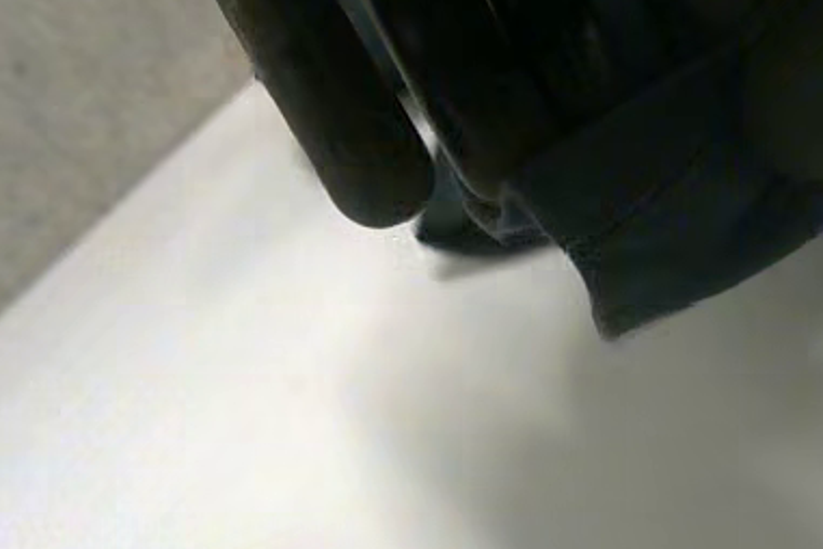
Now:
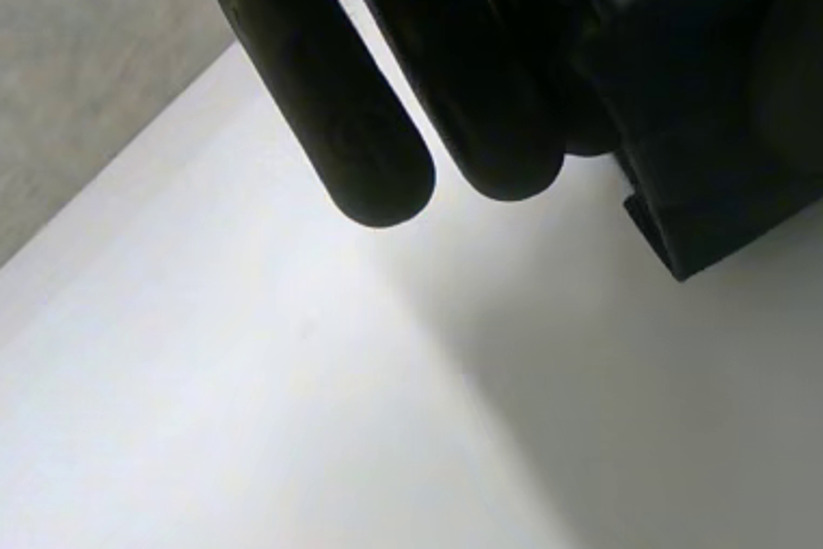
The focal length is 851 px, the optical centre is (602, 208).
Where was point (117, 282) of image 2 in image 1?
[85, 376]
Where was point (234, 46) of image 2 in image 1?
[168, 160]
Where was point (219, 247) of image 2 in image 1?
[193, 335]
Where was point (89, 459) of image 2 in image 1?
[92, 520]
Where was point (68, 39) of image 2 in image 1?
[7, 159]
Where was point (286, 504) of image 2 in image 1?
[300, 516]
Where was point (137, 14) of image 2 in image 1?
[75, 133]
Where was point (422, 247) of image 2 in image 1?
[391, 315]
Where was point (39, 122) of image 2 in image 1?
out of view
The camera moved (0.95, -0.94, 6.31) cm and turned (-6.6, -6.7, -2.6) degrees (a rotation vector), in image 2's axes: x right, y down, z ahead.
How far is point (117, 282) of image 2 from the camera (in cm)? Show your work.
Same point in image 1: (85, 376)
Lens distortion: small
Without the rotation = (85, 376) rotated by (6.6, 6.7, 2.6) degrees = (214, 249)
Disparity in x = 214 - 117 = 97 px
Pixels from centre = 214 - 602 = -388 px
Depth = (focal length * move right - pixels from centre * move ahead) / disparity = (851 * 0.95 - (-388) * 6.31) / 97 = (808.45 - (-2448.28)) / 97 = 3256.73 / 97 = 33.6 cm
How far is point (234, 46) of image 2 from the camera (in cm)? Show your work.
Same point in image 1: (168, 160)
Lens distortion: small
Without the rotation = (168, 160) rotated by (6.6, 6.7, 2.6) degrees = (286, 49)
Disparity in x = 286 - 234 = 52 px
Pixels from centre = 286 - 602 = -316 px
Depth = (focal length * move right - pixels from centre * move ahead) / disparity = (851 * 0.95 - (-316) * 6.31) / 52 = (808.45 - (-1993.96)) / 52 = 2802.41 / 52 = 53.9 cm
